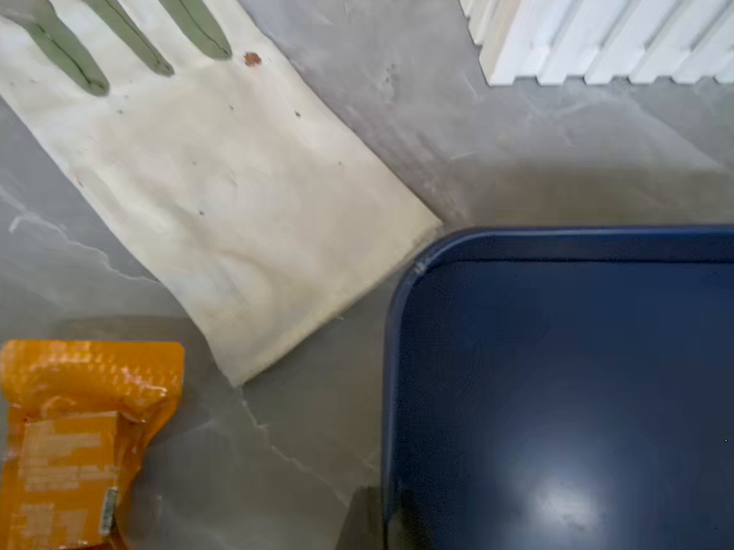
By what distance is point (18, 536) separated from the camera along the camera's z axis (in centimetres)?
14.8

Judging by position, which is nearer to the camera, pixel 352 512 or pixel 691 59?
pixel 352 512

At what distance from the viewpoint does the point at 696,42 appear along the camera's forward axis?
11.12 inches

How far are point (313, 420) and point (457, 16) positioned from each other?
28.0cm

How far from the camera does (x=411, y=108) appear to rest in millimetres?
266

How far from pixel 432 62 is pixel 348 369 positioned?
0.20 metres

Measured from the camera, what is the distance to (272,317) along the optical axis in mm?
193

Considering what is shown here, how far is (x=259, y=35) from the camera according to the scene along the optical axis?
0.871 feet

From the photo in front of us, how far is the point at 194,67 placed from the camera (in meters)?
0.25

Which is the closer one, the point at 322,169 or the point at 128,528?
the point at 128,528

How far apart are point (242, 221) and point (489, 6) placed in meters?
0.21

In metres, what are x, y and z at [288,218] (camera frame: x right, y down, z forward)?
(-0.039, -0.027, 0.217)

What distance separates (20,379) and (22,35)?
0.19 meters

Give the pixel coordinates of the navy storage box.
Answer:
[690,405]

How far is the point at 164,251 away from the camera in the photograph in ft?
0.66

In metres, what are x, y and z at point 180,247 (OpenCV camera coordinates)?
(-0.087, -0.012, 0.201)

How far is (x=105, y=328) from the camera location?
7.62 inches

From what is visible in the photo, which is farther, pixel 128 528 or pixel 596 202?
pixel 596 202
